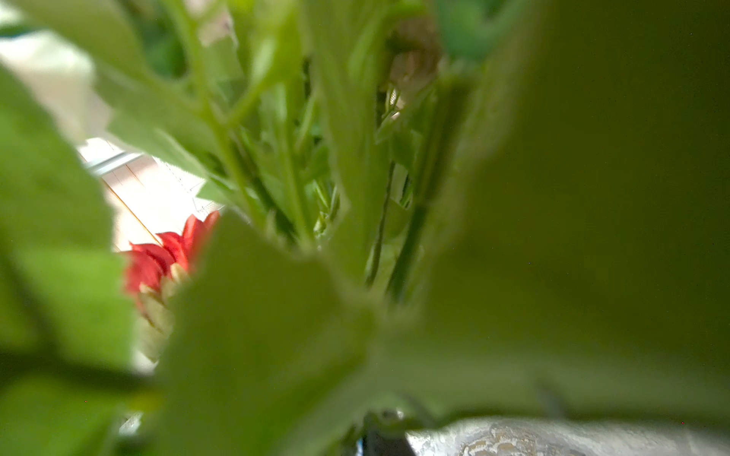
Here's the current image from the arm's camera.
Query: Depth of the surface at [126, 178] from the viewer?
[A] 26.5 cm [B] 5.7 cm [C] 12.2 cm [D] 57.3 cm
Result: D
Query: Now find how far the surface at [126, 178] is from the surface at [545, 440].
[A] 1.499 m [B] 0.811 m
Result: B
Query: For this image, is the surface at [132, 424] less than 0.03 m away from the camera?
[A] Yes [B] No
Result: B
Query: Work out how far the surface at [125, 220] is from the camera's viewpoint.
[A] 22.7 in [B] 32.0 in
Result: A
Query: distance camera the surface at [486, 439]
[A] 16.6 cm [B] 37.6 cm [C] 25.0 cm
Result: C
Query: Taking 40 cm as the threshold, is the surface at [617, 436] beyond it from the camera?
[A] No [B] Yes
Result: A
